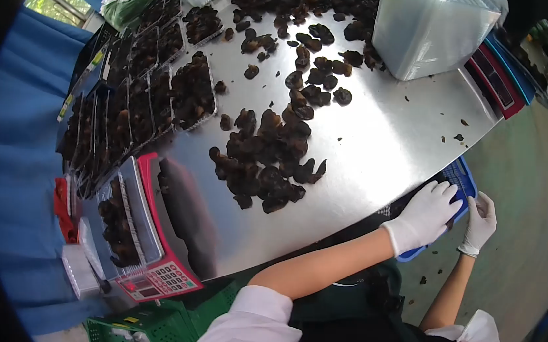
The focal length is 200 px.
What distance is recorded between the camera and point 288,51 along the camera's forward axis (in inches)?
15.98

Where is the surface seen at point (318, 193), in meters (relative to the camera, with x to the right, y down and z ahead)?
(0.079, 0.040, 0.354)

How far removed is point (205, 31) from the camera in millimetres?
460

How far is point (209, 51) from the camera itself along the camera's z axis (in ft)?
1.565

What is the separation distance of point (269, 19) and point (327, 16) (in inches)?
6.22

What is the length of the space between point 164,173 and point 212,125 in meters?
0.172

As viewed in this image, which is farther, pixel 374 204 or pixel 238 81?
pixel 238 81

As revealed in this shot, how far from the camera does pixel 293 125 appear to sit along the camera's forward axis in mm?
355

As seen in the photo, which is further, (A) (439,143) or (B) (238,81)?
(B) (238,81)

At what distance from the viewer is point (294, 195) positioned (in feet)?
1.141

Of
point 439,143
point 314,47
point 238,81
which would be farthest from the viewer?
point 238,81

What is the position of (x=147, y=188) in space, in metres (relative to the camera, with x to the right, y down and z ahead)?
(-0.263, 0.038, 0.360)

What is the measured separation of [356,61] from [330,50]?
70 millimetres

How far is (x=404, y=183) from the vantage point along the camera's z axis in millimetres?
314

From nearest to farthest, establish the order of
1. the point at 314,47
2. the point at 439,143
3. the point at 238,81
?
the point at 439,143 < the point at 314,47 < the point at 238,81

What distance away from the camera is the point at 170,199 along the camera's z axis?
43.2cm

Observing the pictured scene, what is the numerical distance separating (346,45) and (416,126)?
0.241 m

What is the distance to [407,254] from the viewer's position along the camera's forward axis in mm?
705

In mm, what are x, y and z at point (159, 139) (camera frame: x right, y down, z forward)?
(-310, -83, 480)

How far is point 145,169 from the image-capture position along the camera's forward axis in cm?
37.8

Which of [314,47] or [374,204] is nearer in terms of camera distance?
[374,204]

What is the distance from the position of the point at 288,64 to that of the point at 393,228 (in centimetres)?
37.9

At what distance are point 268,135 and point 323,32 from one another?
28.7cm
